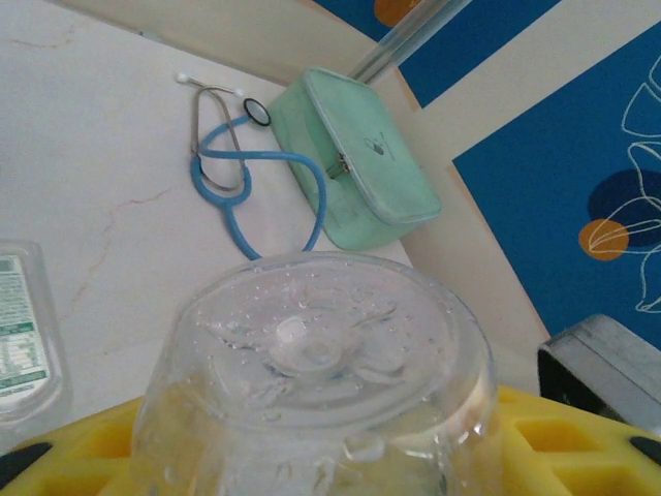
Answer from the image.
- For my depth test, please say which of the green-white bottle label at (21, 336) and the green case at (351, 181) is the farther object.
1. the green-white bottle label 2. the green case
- 2. the green case
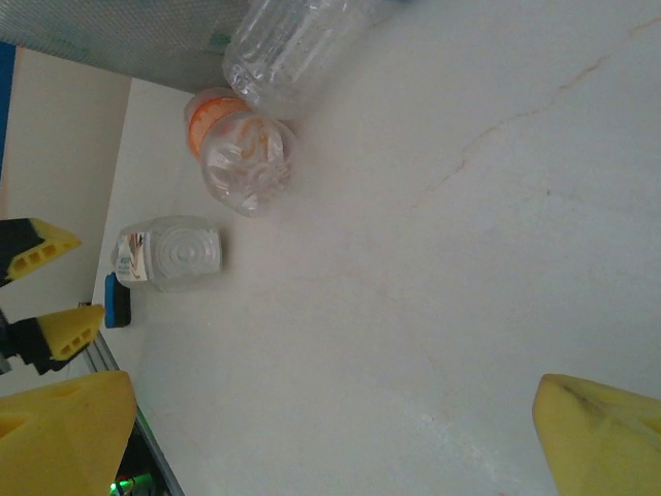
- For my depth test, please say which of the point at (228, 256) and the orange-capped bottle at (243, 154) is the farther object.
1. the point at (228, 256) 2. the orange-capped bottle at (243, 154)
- 1. the point at (228, 256)
